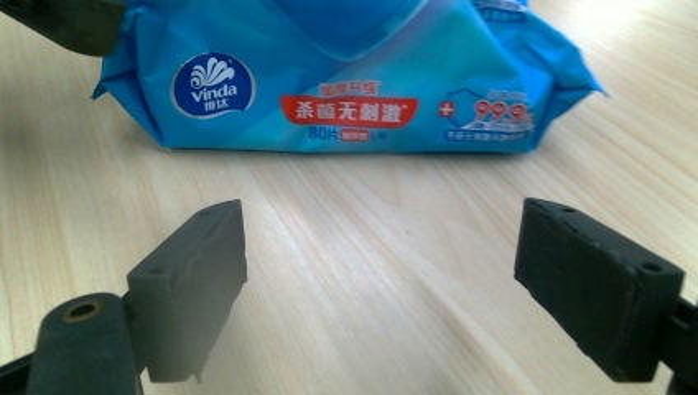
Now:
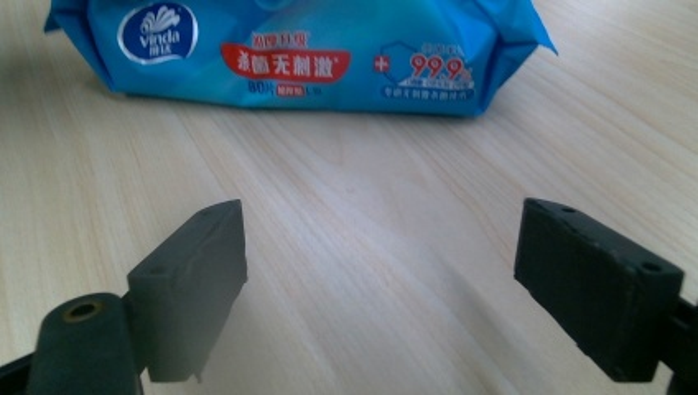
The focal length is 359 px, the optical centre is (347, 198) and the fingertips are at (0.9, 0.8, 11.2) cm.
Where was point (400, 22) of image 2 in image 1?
[470, 71]
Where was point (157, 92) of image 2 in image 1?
[211, 145]
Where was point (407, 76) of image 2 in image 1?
[470, 120]
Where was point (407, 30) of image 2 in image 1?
[473, 78]
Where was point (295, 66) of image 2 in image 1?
[362, 112]
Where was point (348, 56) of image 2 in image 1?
[416, 103]
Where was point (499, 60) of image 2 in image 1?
[554, 103]
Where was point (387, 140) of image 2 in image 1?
[438, 180]
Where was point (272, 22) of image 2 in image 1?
[343, 73]
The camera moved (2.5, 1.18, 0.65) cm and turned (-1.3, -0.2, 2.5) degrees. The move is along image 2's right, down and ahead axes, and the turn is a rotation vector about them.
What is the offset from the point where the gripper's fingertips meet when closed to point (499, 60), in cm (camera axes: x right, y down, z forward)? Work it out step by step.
In image 1: (554, 103)
Lens distortion: small
With the camera's turn undone = (554, 103) rotated by (1.3, 0.2, -2.5) degrees = (552, 85)
Parallax in x = 552 - 499 = 53 px
Pixels from centre = 552 - 347 = 205 px
Depth = (focal length * move right - pixels from centre * move ahead) / parallax = (359 * 2.5 - 205 * 0.65) / 53 = (897.5 - 133.25) / 53 = 764.25 / 53 = 14.4 cm
Right of the camera = (x - centre x) * depth / focal length = (499 - 347) * 14.4 / 359 = 6.1 cm
Down from the camera = (y - centre y) * depth / focal length = (60 - 198) * 14.4 / 359 = -5.5 cm
From the fingertips = (right, down, depth) - fingertips = (6.1, -5.5, 14.4) - (0.9, 0.8, 11.2) = (5.2, -6.3, 3.2) cm
Is that point where the fingertips would close? no
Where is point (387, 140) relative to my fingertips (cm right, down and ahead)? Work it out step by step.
In image 1: (438, 180)
Lens distortion: small
With the camera's turn undone = (438, 180) rotated by (1.3, 0.2, -2.5) degrees = (438, 168)
Parallax in x = 438 - 387 = 51 px
Pixels from centre = 438 - 347 = 91 px
Depth = (focal length * move right - pixels from centre * move ahead) / parallax = (359 * 2.5 - 91 * 0.65) / 51 = (897.5 - 59.15) / 51 = 838.35 / 51 = 16.4 cm
Right of the camera = (x - centre x) * depth / focal length = (387 - 347) * 16.4 / 359 = 1.8 cm
Down from the camera = (y - centre y) * depth / focal length = (140 - 198) * 16.4 / 359 = -2.6 cm
From the fingertips = (right, down, depth) - fingertips = (1.8, -2.6, 16.4) - (0.9, 0.8, 11.2) = (0.9, -3.4, 5.2) cm
Is that point where the fingertips would close? no
